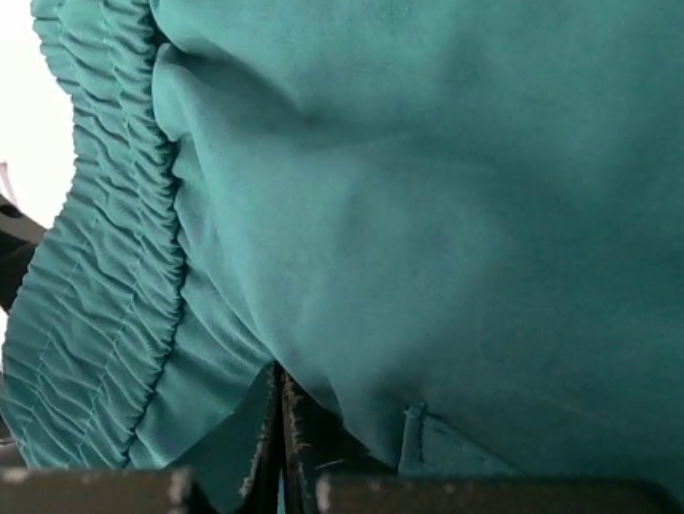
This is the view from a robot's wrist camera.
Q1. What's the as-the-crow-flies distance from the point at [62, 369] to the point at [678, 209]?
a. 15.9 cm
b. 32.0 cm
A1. a.

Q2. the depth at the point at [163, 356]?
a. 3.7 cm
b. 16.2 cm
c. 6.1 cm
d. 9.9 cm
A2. b.

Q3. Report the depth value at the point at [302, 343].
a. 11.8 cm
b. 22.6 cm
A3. a.

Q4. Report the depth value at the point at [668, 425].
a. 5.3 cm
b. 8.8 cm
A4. b.

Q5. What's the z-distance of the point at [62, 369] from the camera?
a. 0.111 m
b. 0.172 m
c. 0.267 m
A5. b.

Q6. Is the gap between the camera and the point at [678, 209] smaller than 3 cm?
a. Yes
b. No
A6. b.

